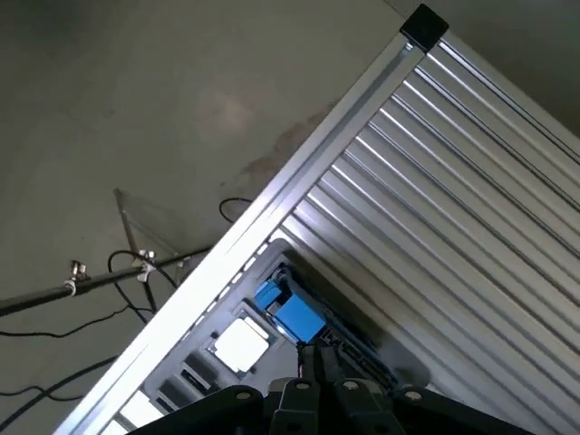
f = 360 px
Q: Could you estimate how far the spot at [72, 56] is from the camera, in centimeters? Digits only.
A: 123.5
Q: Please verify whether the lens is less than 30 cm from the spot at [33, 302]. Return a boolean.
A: false
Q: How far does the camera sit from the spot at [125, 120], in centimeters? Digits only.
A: 121.7
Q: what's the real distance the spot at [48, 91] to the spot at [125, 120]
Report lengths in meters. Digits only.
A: 0.295
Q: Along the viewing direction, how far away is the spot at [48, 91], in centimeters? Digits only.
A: 122.8
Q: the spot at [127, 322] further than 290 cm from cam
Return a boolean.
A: false
